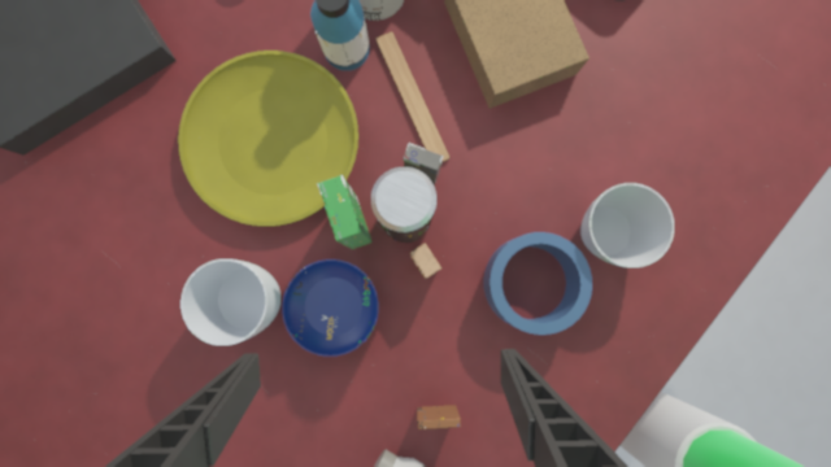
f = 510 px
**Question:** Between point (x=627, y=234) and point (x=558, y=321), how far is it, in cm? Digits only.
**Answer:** 13.2

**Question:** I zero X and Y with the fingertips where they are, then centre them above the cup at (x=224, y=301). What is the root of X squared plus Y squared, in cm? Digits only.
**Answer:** 16.3

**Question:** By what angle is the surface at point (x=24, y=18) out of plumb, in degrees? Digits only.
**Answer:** 90

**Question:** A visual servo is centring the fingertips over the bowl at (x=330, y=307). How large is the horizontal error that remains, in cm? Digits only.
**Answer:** 7.4

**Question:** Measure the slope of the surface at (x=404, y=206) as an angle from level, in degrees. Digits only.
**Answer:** 0

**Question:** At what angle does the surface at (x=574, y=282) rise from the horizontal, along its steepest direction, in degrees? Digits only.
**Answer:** 89

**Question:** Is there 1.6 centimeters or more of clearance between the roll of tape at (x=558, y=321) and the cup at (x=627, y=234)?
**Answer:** no

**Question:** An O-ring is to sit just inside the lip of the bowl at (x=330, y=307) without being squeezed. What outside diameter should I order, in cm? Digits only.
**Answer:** 9.4

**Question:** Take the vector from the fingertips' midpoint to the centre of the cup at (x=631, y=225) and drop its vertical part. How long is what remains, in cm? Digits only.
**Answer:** 22.6

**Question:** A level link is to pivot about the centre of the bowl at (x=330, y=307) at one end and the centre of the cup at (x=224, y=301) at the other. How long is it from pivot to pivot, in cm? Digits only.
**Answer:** 8.9

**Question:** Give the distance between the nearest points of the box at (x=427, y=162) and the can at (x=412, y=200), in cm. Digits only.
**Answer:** 1.5

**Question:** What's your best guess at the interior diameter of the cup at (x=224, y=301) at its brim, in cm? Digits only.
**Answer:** 7.5

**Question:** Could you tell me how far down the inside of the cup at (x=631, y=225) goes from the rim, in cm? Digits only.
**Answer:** 6.3

